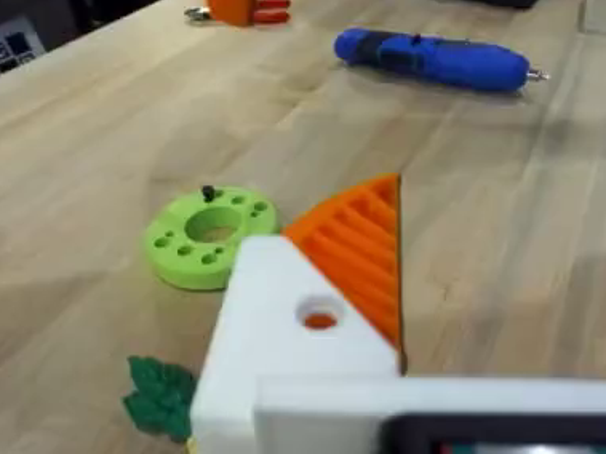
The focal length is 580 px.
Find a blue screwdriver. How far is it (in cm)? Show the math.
Pixel: (470, 64)
Opposite edges: (334, 47), (543, 74)
Size in pixels = sqrt((543 - 334)^2 + (74 - 47)^2) = 211 px
Actual size: about 22.2 cm
Distance = focal length * actual size / size in pixels = 580 * 22.2 / 211 = 61.0 cm
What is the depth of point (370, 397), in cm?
10.0
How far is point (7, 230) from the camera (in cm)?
42.1
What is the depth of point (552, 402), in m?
0.10
